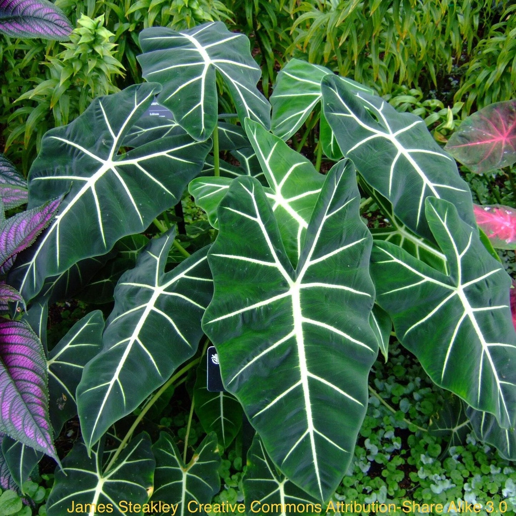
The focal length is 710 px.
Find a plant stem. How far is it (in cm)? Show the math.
Pixel: (148, 407)
Edges: (104, 471), (200, 356)
Size in pixels = √((200 - 104)² + (471 - 356)²) = 150 px
Physical size ≈ 24.9 cm
Distance = focal length × physical size / size in pixels = 710 × 24.9 / 150 = 117.9 cm
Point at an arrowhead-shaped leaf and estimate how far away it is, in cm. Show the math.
Pixel: (295, 327)
Edges: (254, 180), (316, 497)
Size in pixels = √((316 - 254)² + (497 - 180)²) = 323 px
Physical size ≈ 41.5 cm
Distance = focal length × physical size / size in pixels = 710 × 41.5 / 323 = 91.2 cm
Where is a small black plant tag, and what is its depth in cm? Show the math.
Pixel: (213, 371)
Edges: (211, 345), (215, 391)
Size in pixels = √((215 - 211)² + (391 - 345)²) = 46 px
Physical size ≈ 6.7 cm
Distance = focal length × physical size / size in pixels = 710 × 6.7 / 46 = 103.4 cm
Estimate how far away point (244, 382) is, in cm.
89.3
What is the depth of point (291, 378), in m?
0.883
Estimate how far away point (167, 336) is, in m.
1.014
